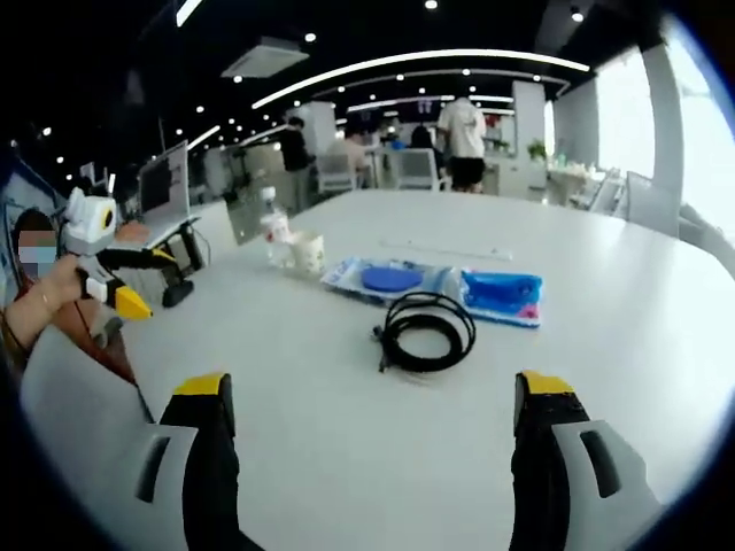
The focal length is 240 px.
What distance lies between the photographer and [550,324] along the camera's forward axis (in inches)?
10.80

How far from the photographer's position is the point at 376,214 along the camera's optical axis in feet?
2.592

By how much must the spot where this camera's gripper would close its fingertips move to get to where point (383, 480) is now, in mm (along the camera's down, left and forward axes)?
(120, 2, 21)

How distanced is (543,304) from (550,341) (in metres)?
0.082

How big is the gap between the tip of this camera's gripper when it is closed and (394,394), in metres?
0.126

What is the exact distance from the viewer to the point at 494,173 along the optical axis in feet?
8.597

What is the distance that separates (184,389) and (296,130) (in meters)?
3.816

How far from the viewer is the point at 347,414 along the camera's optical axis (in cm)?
21.3

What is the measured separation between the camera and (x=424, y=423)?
196 mm

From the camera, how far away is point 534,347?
24.8 cm

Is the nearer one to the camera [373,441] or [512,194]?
[373,441]

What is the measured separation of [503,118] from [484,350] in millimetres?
5804

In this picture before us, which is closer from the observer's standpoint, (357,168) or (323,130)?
(357,168)

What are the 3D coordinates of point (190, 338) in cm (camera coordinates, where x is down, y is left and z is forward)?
(11.5, 31.4, 32.3)

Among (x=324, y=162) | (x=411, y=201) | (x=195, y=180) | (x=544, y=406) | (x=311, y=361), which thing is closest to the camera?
(x=544, y=406)

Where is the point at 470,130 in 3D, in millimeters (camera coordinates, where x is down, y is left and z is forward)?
(-1498, -1040, 2123)

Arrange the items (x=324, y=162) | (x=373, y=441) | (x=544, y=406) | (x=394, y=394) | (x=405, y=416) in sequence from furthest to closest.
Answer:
(x=324, y=162), (x=394, y=394), (x=405, y=416), (x=373, y=441), (x=544, y=406)

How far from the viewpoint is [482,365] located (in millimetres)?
243

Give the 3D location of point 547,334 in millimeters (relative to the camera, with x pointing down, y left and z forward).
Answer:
(86, -237, 260)

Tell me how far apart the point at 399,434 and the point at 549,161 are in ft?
11.842

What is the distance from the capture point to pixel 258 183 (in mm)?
4261

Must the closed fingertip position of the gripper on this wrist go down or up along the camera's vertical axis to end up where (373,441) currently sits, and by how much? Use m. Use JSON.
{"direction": "down", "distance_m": 0.101}

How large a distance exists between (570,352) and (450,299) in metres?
0.190

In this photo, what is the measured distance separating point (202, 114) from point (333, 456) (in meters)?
5.789

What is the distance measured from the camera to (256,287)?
1.484 feet

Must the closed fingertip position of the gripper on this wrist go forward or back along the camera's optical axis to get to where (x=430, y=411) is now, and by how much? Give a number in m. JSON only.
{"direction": "forward", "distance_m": 0.079}
